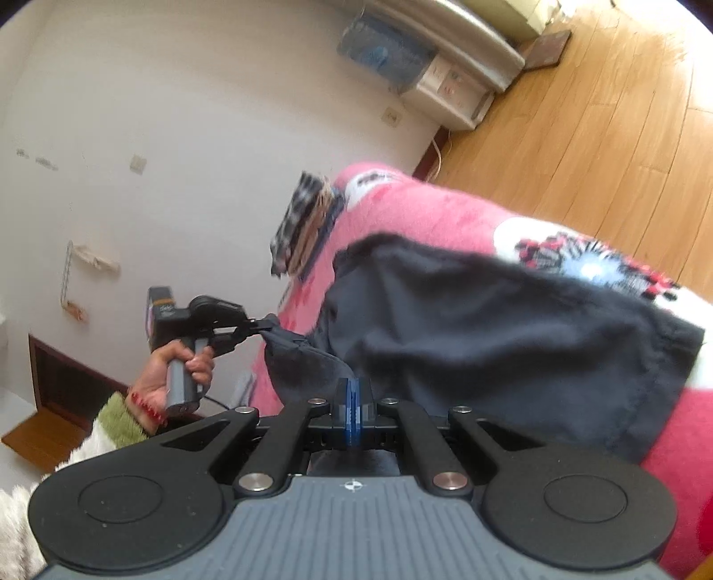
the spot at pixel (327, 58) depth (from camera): 1.25 m
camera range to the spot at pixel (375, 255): 0.41 m
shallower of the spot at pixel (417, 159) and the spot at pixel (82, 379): The spot at pixel (417, 159)
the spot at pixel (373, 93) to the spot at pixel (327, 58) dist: 0.29 m
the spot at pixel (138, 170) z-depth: 1.31 m
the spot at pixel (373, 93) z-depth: 1.37 m
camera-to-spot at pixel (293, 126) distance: 1.39 m
